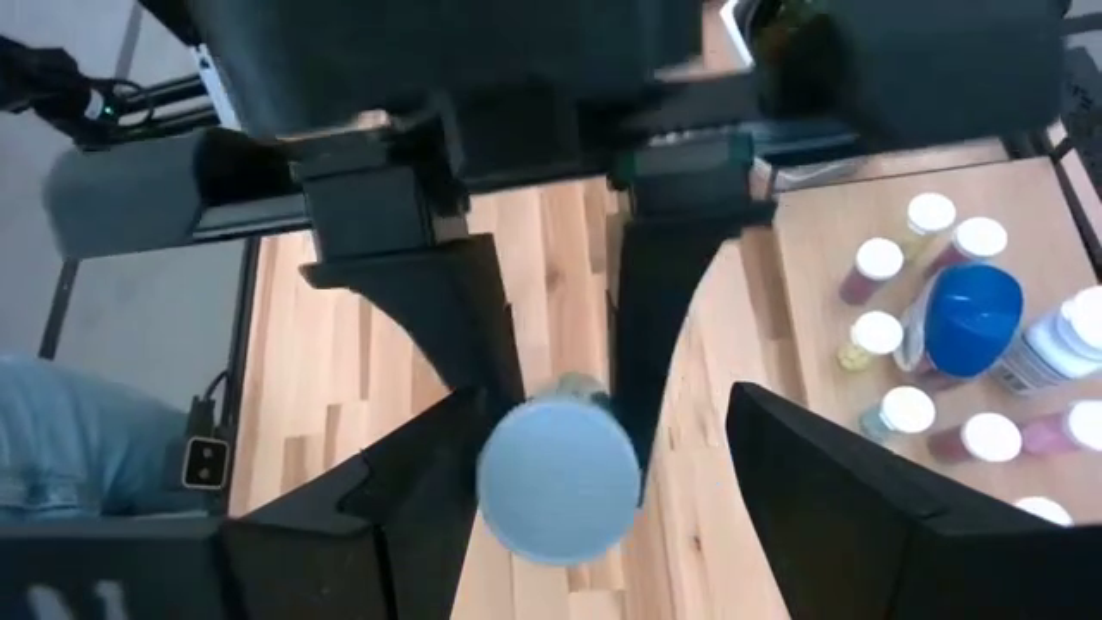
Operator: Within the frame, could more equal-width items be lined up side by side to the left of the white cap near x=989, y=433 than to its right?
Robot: yes
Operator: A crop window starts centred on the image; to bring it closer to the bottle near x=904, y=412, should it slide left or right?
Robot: right
